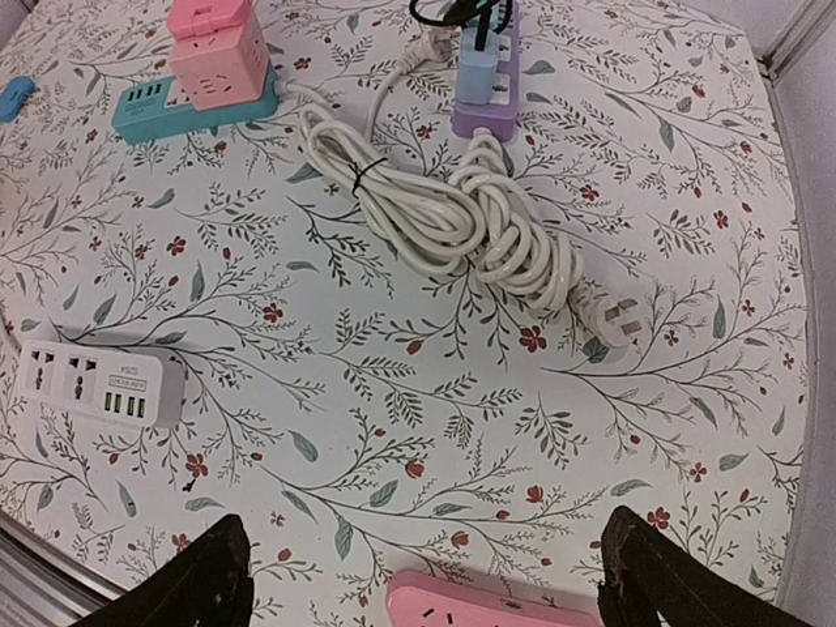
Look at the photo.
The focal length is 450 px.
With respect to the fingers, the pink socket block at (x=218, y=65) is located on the left.
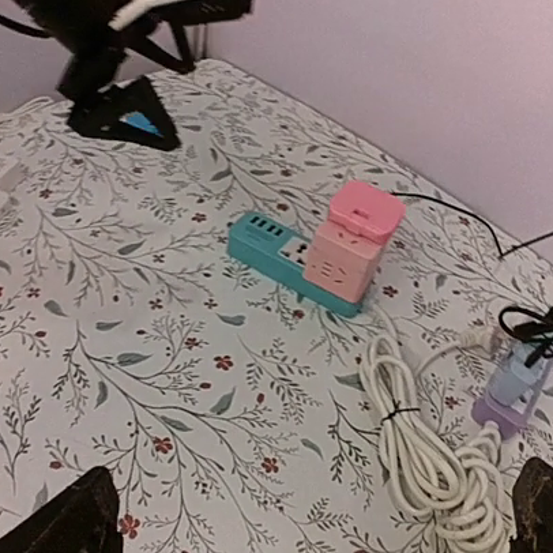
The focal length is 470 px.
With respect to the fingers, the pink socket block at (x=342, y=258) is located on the right.
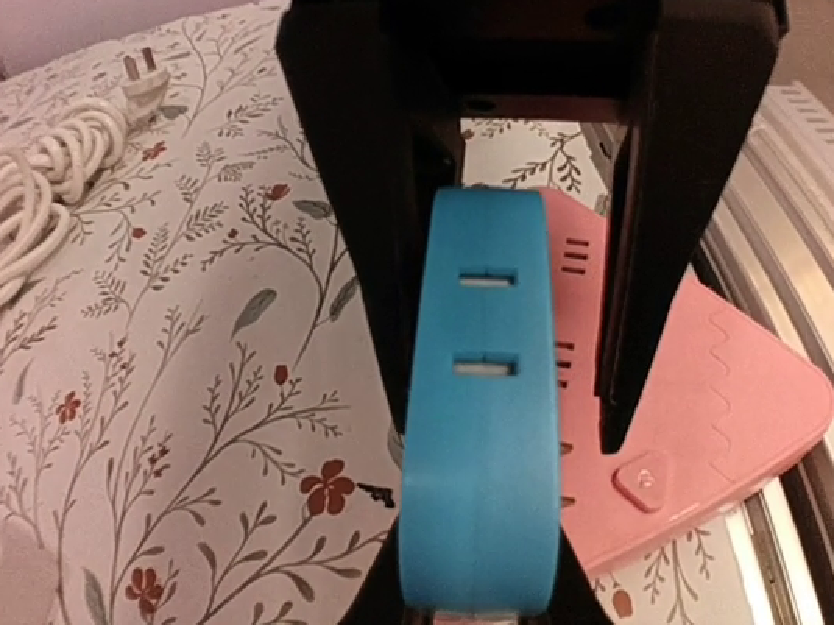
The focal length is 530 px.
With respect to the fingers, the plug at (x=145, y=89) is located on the left.
